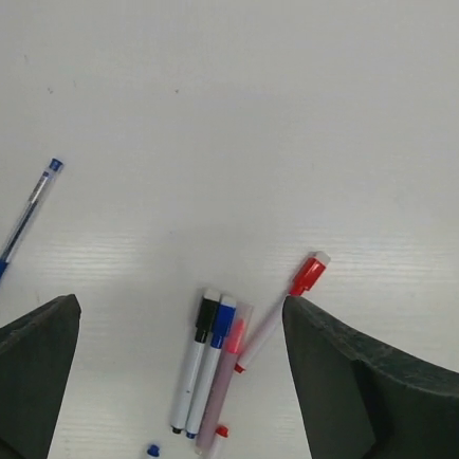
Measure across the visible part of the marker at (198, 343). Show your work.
Physical size ≈ 11.1 cm
Endpoints: (175, 433), (213, 290)
Apparent size = √((213 − 175)² + (433 − 290)²) = 148 px
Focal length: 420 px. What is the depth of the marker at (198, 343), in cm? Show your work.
Depth = focal length × physical size ÷ apparent size = 420 × 11.1 ÷ 148 = 31.5 cm
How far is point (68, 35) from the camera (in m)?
0.310
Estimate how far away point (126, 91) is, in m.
0.314
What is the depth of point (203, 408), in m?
0.309
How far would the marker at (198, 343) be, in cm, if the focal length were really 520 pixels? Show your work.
Depth = focal length × physical size ÷ apparent size = 520 × 11.1 ÷ 148 = 39.0 cm
